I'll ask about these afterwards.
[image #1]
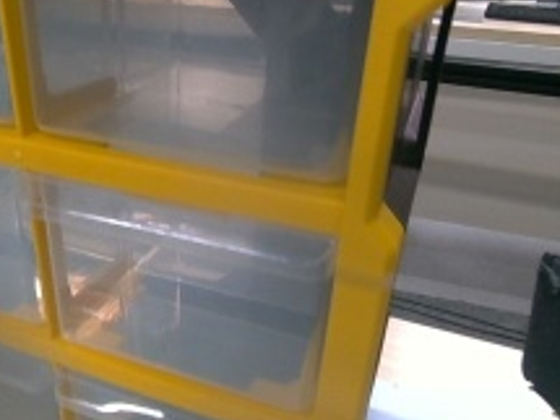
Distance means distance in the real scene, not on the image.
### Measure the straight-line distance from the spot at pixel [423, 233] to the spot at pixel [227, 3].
1435 millimeters

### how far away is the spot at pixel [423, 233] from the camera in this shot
1538 millimeters

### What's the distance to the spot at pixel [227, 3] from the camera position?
161 millimeters

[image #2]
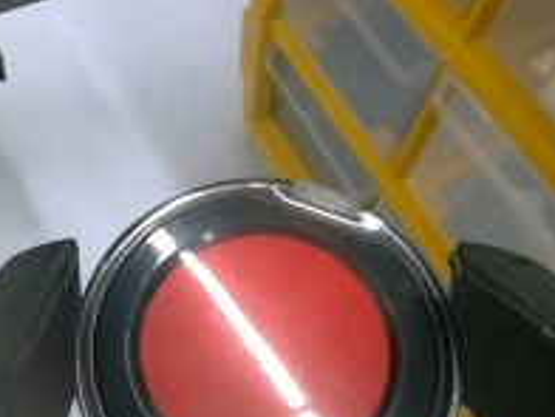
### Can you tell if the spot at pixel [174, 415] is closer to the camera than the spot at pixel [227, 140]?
yes

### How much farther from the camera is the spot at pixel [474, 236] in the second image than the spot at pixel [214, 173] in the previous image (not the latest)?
100 millimeters

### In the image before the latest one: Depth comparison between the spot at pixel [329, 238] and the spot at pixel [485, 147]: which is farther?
the spot at pixel [485, 147]

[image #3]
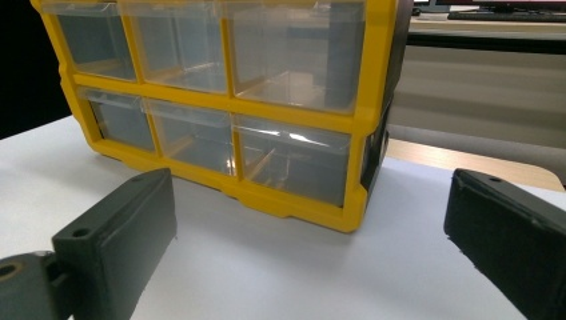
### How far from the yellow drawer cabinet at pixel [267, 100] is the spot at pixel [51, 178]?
321 millimeters

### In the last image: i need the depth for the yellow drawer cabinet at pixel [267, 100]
258 millimeters

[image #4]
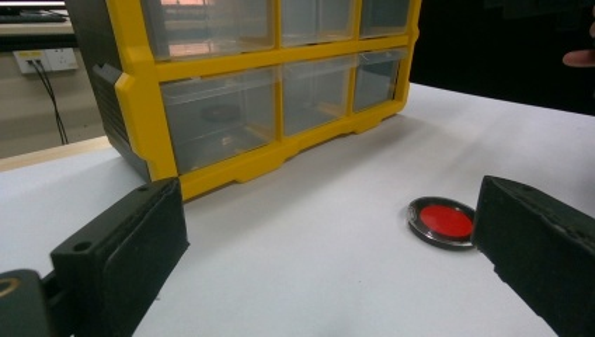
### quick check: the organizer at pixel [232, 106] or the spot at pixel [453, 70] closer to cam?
the organizer at pixel [232, 106]

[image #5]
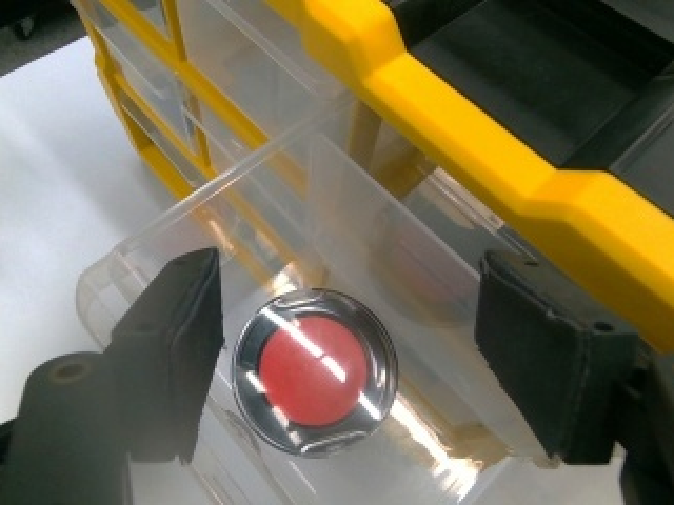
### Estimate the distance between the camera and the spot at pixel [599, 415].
72 millimeters

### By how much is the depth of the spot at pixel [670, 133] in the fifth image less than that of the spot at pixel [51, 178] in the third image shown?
266 millimeters

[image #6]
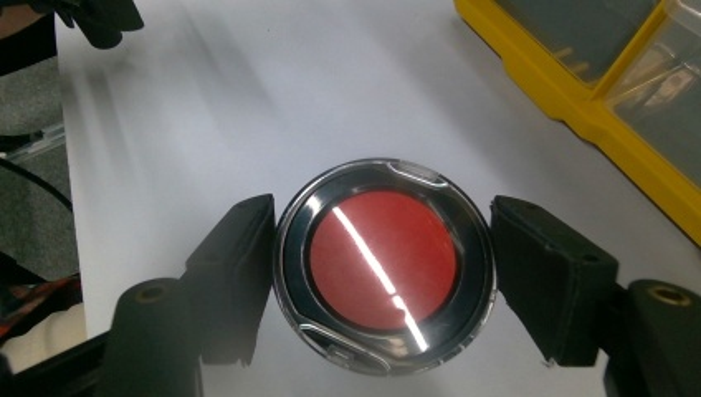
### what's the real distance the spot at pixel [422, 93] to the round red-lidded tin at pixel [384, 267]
205 millimeters

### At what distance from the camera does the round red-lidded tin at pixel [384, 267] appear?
83 millimeters

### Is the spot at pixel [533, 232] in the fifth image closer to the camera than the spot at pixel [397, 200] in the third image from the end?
yes

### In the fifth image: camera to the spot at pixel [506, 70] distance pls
126 millimeters

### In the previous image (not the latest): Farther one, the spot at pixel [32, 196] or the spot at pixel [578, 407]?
the spot at pixel [32, 196]

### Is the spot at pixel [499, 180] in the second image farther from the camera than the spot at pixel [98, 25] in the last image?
yes

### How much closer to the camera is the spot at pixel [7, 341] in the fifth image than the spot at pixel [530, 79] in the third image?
828 millimeters

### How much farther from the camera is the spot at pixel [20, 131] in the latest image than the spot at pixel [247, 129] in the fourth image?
860 millimeters

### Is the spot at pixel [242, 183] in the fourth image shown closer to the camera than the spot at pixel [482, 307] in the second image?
no

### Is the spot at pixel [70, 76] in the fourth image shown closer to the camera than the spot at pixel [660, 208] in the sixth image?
no

